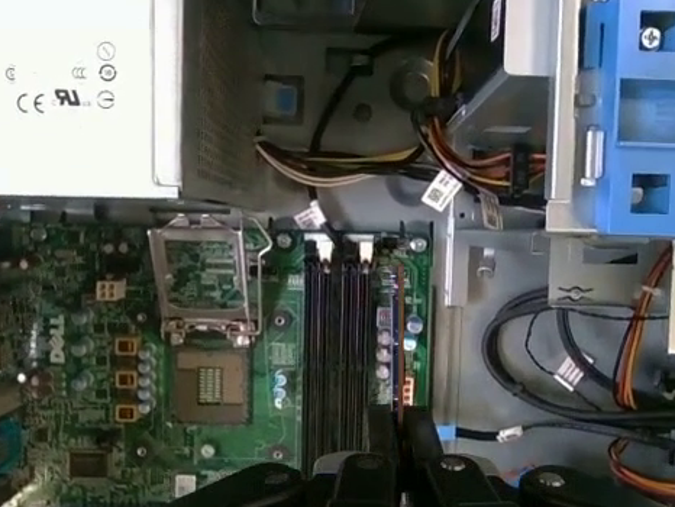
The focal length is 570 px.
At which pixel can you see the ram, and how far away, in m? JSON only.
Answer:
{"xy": [390, 333], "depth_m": 0.302}

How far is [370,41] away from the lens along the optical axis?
31.3 cm

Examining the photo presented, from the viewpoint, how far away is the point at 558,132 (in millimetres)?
156

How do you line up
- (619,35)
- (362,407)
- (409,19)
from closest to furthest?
(619,35), (409,19), (362,407)

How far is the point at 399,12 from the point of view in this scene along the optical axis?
27.1 cm

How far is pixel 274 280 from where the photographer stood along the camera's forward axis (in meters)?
0.311

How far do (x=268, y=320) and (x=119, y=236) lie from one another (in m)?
0.092

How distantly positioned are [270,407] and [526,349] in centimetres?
14.5

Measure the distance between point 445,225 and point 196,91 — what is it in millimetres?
174

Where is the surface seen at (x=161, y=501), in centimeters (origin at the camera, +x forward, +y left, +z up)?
(31.9, 9.8, -13.9)

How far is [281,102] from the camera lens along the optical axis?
31.6 centimetres

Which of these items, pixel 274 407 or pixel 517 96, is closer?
pixel 517 96

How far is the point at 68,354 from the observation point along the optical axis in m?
0.316

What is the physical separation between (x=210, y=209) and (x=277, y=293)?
6.1 centimetres

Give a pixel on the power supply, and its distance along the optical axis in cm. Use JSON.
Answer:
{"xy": [216, 87], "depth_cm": 20.9}

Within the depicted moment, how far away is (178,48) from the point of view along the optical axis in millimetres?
165

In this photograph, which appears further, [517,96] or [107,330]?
[107,330]

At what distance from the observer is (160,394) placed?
315 mm

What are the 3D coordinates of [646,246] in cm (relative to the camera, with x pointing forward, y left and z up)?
(26.2, -14.5, 0.3)
